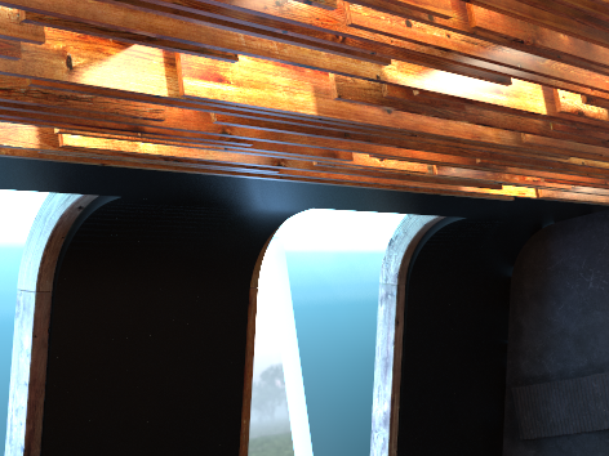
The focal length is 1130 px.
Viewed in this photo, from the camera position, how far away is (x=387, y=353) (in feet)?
29.1

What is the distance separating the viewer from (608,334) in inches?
370

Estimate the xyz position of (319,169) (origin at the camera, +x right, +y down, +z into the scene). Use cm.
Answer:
(7, -29, 552)

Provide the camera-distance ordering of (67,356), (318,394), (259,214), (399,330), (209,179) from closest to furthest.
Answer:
1. (209,179)
2. (67,356)
3. (259,214)
4. (399,330)
5. (318,394)

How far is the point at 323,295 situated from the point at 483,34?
6.34 m

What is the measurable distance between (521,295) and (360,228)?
1628 mm

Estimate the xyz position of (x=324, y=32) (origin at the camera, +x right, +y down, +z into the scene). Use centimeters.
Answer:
(6, -62, 358)

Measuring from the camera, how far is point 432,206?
7.80m

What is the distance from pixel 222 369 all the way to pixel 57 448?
129 centimetres

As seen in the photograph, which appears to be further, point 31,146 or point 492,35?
point 31,146

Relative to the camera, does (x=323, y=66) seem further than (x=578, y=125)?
No

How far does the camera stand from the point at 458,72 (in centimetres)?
416

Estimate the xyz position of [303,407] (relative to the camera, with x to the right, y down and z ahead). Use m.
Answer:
(0.00, 1.48, 9.53)

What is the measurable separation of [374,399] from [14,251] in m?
3.01

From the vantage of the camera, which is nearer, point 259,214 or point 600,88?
point 600,88

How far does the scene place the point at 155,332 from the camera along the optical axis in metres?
6.97

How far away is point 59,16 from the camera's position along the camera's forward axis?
307 centimetres

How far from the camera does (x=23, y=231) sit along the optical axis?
7.80 meters

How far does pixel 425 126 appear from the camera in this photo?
5029 mm

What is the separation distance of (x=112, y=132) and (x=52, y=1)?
1.29 meters

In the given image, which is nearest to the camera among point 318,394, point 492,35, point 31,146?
point 492,35

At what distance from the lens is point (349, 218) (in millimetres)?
10468

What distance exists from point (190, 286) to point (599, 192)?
9.20ft
